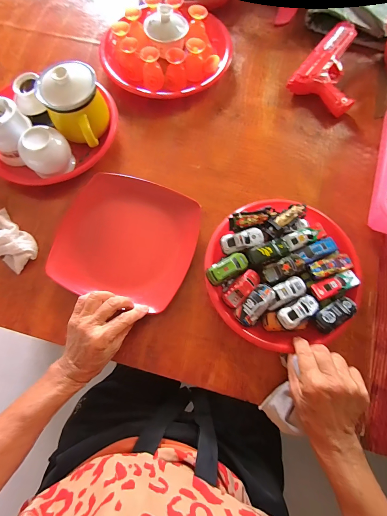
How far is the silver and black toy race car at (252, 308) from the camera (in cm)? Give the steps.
Edges: (271, 287), (240, 322)
Actual size: about 6.5 cm
Size in pixels = sqrt((271 - 240)^2 + (322 - 287)^2) = 47 px
Focal length: about 270 px
Distance from the camera = focal length * actual size / size in pixels = 270 * 6.5 / 47 = 37.3 cm
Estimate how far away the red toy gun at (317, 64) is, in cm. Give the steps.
Edges: (353, 24), (294, 94)
Actual size: about 18.0 cm
Size in pixels = sqrt((353 - 294)^2 + (94 - 24)^2) = 92 px
Distance from the camera = focal length * actual size / size in pixels = 270 * 18.0 / 92 = 52.8 cm
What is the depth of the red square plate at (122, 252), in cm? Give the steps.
Edges: (61, 222), (190, 265)
Actual size: about 21.9 cm
Size in pixels = sqrt((190 - 61)^2 + (265 - 222)^2) = 136 px
Distance from the camera = focal length * actual size / size in pixels = 270 * 21.9 / 136 = 43.5 cm
